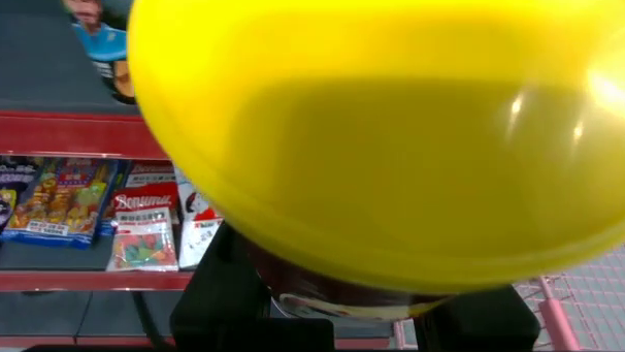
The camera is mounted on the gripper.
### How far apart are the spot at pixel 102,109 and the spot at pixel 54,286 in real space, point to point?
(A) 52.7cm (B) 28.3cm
A

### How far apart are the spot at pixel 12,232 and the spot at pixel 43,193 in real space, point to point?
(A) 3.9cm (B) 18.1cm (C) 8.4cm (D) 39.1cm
C

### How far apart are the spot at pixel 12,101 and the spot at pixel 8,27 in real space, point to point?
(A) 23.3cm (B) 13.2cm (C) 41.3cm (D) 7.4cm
B

